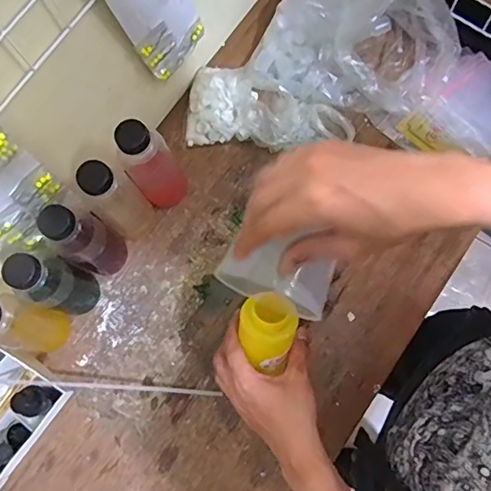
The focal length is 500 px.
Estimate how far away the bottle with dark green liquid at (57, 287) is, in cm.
66.0
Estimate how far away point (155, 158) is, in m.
0.65
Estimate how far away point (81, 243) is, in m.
0.64
